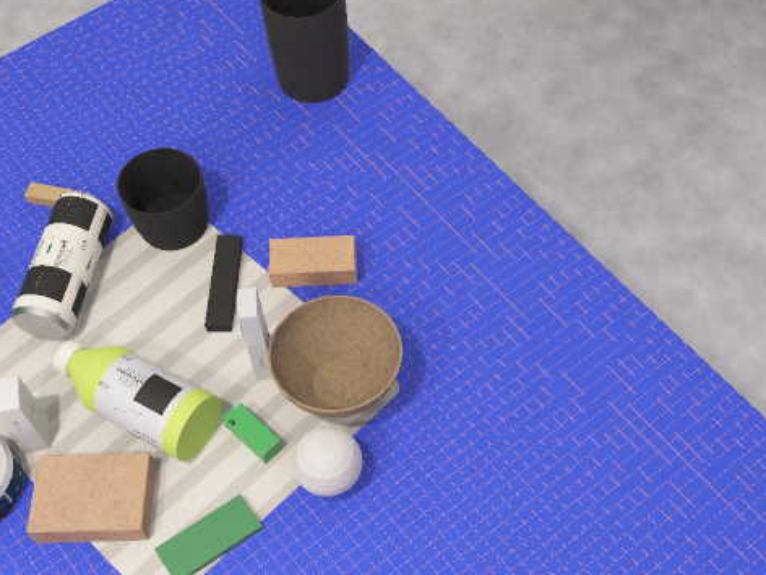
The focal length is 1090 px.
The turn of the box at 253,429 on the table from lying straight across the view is 45 degrees.
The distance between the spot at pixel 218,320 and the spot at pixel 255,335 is 10 cm.
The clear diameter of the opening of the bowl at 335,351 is 11 cm.
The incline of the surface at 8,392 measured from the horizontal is 1 degree.
